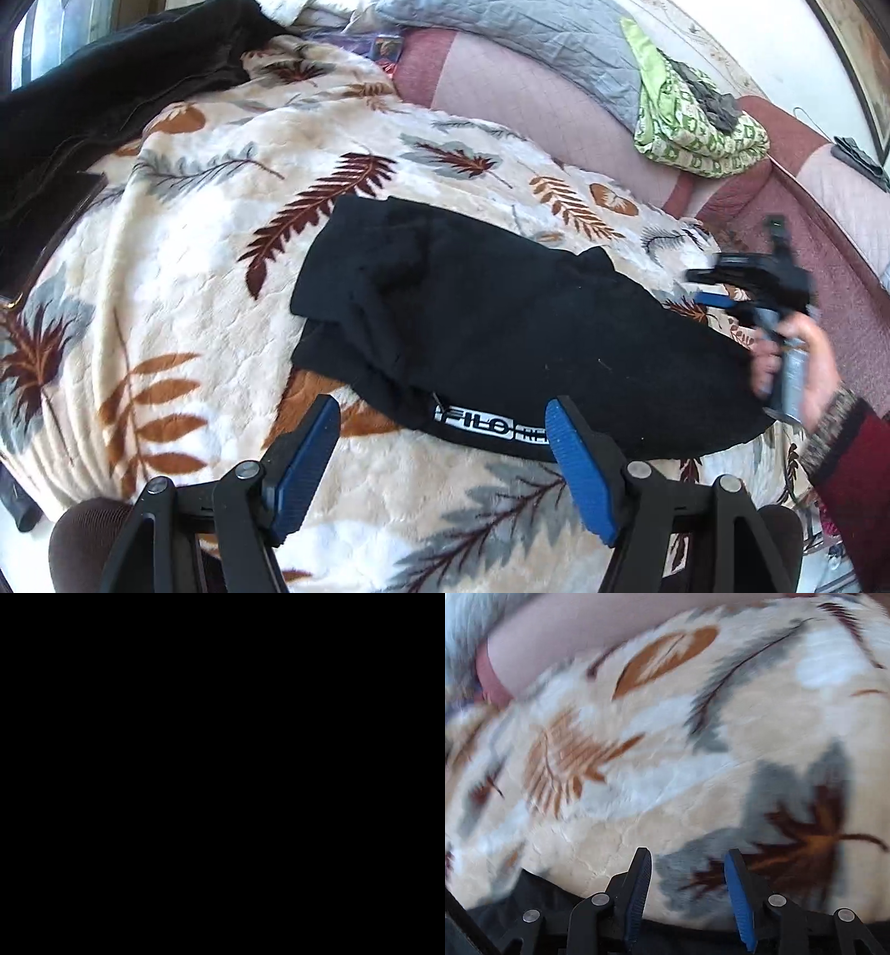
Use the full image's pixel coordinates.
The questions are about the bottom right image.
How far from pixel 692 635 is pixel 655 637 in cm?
6.8

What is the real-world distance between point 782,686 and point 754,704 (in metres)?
0.034

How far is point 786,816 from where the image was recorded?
13.2 cm

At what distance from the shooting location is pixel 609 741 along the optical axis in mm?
216

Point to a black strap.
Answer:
(459, 917)

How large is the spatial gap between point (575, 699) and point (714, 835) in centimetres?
24.6

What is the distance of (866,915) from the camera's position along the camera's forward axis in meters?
0.074

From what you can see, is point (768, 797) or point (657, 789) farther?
point (657, 789)

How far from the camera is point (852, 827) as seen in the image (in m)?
0.100

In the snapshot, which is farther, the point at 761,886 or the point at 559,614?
the point at 559,614

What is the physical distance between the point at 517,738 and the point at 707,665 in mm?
281

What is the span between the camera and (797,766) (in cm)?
14.4

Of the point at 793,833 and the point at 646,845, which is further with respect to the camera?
the point at 646,845

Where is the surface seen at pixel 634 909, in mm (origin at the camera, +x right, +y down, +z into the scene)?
(-13, 49, 76)

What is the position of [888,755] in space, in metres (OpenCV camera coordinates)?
(0.136, -0.015, 0.099)

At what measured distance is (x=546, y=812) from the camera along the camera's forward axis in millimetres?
202

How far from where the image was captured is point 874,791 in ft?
0.324

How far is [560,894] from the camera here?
146mm

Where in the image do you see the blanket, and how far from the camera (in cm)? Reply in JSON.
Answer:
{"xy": [729, 720], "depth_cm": 18.5}
